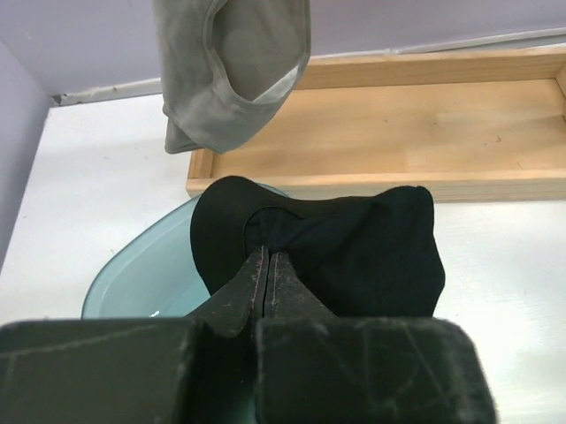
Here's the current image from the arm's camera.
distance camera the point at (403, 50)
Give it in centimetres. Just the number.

61.7

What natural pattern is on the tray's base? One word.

Grain

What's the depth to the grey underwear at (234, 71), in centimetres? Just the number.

28.8

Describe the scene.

A black gripper is at a piece of black fabric over a pale teal container on a white surface. A shallow wooden tray lies behind it, and a grey piece of fabric is at the top of the view.

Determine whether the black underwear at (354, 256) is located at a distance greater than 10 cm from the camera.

Yes.

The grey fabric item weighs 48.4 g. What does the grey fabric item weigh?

48.4 g

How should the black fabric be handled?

Pinch a fold firmly and lift it slowly so it doesn't snag or slip.

